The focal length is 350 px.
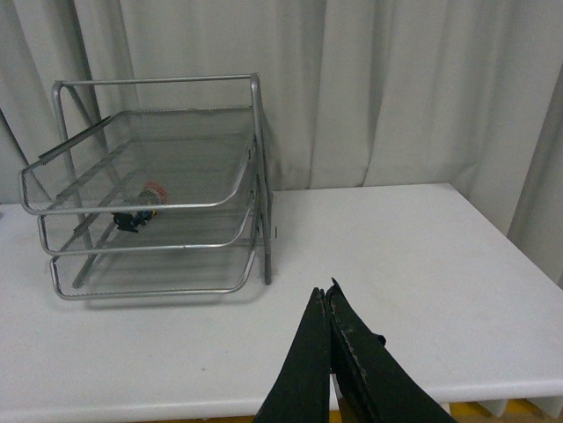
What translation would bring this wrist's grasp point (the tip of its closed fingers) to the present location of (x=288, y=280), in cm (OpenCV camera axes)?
(0.2, 7.1, 40.6)

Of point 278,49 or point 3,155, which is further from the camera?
point 3,155

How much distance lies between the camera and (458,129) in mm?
674

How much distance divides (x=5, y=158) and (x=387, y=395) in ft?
2.791

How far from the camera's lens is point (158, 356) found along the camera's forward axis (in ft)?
1.321

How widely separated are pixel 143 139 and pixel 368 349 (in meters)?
0.668

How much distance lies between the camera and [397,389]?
0.205ft

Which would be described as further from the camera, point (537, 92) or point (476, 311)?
point (537, 92)

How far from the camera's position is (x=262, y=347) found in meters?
0.408

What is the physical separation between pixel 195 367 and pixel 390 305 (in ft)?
0.831

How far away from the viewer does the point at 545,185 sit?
2.228 ft

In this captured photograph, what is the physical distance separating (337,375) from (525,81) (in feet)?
2.330

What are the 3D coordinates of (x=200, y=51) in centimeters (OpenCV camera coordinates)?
(-13.7, -27.5, 58.4)

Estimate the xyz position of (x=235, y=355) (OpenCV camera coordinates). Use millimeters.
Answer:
(-53, 160, 400)

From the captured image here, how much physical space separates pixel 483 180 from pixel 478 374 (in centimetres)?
46.3

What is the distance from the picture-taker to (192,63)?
1.949 feet

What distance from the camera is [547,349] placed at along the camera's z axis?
0.391m

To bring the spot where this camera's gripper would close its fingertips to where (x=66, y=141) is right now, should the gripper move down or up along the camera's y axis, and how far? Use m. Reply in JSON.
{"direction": "up", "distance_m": 0.124}

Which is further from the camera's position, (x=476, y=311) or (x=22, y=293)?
(x=22, y=293)

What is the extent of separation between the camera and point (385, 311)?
1.476ft

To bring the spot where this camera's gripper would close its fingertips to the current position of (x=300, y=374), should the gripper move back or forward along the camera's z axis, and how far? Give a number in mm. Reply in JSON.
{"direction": "back", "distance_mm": 34}

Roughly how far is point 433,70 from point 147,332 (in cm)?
60.8

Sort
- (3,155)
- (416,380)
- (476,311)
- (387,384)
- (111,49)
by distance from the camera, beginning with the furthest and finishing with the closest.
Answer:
1. (3,155)
2. (111,49)
3. (476,311)
4. (416,380)
5. (387,384)

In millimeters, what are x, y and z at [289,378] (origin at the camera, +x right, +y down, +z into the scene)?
(2, 31, 66)

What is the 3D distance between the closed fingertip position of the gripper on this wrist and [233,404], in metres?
0.306

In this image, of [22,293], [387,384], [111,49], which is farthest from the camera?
[111,49]

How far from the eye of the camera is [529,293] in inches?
18.38
